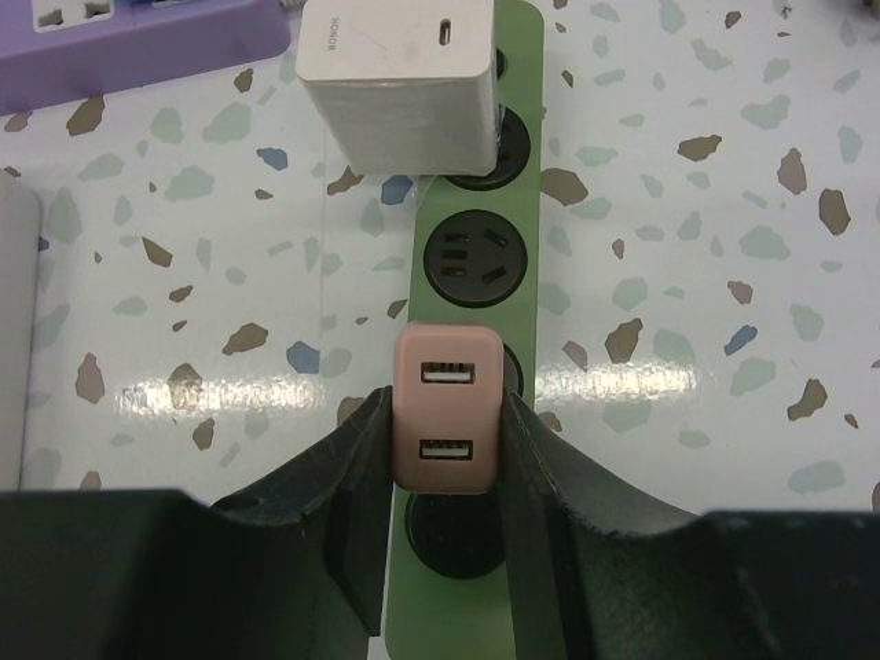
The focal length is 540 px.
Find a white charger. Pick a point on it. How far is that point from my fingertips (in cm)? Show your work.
Where the fingertips would meet: at (445, 403), depth ≈ 14.9 cm
White charger: at (395, 72), depth ≈ 14.6 cm
Forward = object depth − fingertip depth = 14.6 − 14.9 = -0.3 cm
Right of the fingertips ≈ -1.4 cm
Down from the fingertips ≈ -9.0 cm
Distance = √(forward² + right² + down²) = √((-0.3)² + (-1.4)² + (-9.0)²) = 9.1 cm
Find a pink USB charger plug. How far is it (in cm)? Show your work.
Position in the image: (447, 365)
Edge pixels: (444, 492), (450, 324)
Span in pixels = √((450 − 444)² + (492 − 324)²) = 168 px
Physical span ≈ 3.9 cm
Depth = focal length × physical span ÷ span in pixels = 540 × 3.9 ÷ 168 = 12.5 cm
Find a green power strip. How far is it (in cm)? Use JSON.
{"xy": [442, 618], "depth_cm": 16.9}
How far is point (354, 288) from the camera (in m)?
0.223
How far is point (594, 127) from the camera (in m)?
0.234
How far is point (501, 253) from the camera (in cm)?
19.1
